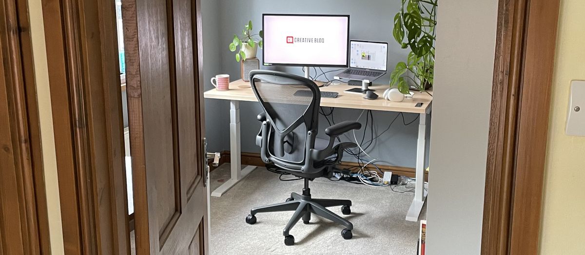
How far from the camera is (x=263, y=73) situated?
122 inches

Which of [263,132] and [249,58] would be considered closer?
[263,132]

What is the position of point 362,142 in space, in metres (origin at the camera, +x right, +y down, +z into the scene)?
(0.52, 0.11, 4.30)

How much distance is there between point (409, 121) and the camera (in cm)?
413

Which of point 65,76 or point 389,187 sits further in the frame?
point 389,187

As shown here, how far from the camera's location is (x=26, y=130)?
1.21 m

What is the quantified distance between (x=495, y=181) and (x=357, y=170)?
3303 mm

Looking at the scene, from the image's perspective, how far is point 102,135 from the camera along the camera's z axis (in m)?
1.23

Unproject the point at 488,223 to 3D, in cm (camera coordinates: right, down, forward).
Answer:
(37, 18, 108)

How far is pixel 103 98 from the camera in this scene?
48.1 inches

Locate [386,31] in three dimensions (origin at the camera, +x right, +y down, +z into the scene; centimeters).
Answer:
(65, -67, 401)

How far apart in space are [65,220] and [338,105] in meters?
2.41

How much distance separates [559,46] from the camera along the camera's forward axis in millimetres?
952

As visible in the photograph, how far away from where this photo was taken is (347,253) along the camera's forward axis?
3041mm

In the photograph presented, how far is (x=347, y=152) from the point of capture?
4.34m

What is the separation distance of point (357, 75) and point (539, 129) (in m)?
2.99

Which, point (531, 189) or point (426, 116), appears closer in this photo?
point (531, 189)

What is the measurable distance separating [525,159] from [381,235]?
2.34m

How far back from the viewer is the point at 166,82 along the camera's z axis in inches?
55.9

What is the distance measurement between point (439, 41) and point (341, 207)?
2405 mm

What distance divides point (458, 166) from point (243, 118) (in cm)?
326

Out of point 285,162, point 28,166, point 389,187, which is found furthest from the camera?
point 389,187

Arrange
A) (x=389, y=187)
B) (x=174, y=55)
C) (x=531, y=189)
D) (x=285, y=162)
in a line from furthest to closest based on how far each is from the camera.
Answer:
(x=389, y=187) → (x=285, y=162) → (x=174, y=55) → (x=531, y=189)
